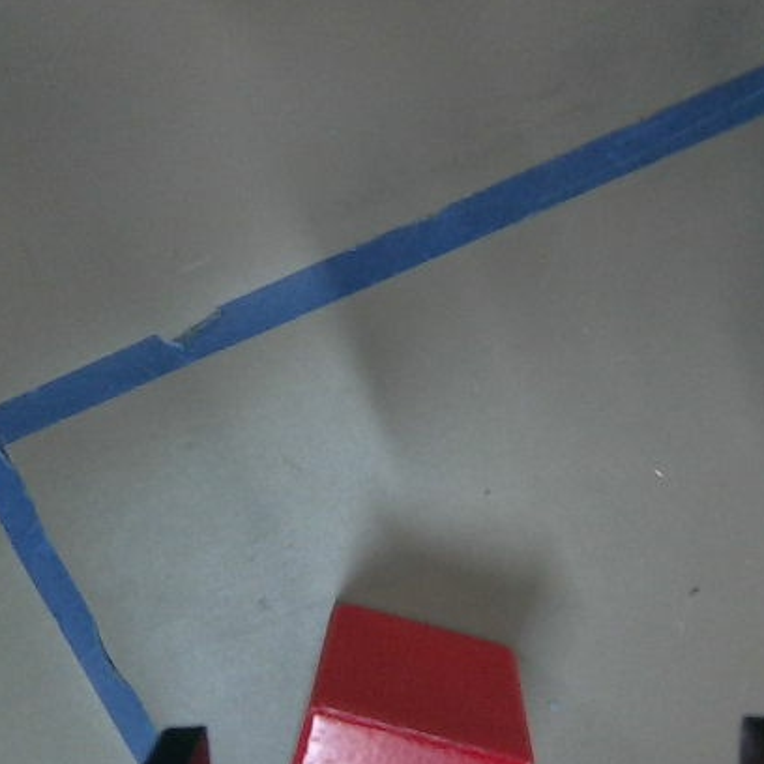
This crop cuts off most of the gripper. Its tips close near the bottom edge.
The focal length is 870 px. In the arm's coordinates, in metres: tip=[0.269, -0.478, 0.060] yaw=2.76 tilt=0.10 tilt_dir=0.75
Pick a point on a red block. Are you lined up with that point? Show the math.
Red block: at (414, 759)
Where the gripper would land: (461, 594)
Gap right in the image ≈ -0.011 m
Gap up in the image ≈ -0.017 m
Image right, in the arm's axes = (cos(yaw), sin(yaw)) = (cos(2.76), sin(2.76)) = (-0.928, 0.372)
Image up, in the arm's axes = (-sin(yaw), cos(yaw)) = (-0.372, -0.928)
Move = gap right × image right + gap up × image up = -0.011 × (-0.928, 0.372) + (-0.017) × (-0.372, -0.928) = (0.017, 0.012) m
Target = tip + move = (0.269, -0.478) + (0.017, 0.012) = (0.286, -0.466) m
Length of the move = √(0.017² + 0.012²) = 0.021 m
Lined up (within 0.02 m)? 0.021 ≥ 0.02, so no
